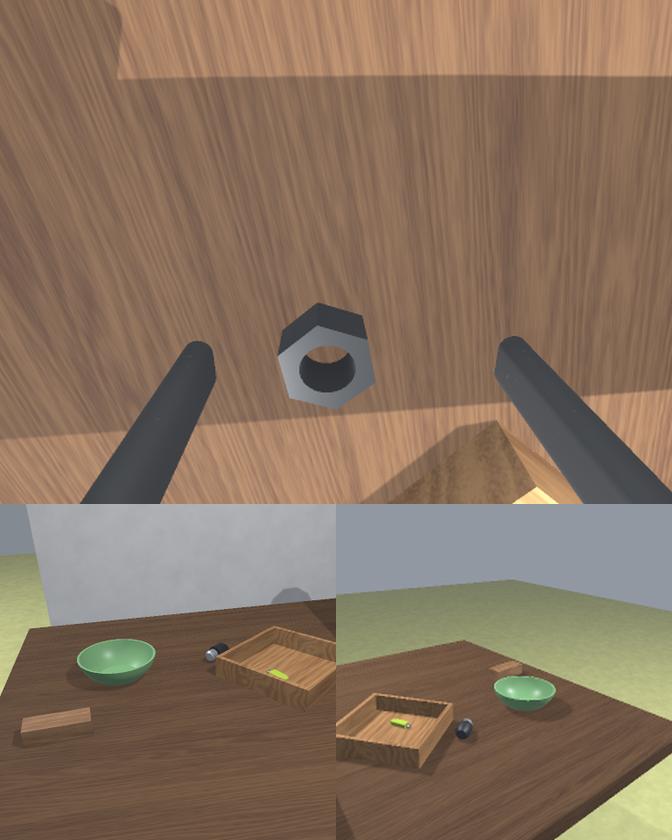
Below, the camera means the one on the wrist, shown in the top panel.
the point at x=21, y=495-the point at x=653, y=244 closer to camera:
The point at x=653, y=244.
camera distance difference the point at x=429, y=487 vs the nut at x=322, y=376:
0.025 metres.
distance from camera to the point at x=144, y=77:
0.106 metres.
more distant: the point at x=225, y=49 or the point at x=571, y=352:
The point at x=571, y=352.
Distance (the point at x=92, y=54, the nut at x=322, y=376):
0.130 metres.
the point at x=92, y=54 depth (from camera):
0.104 metres.
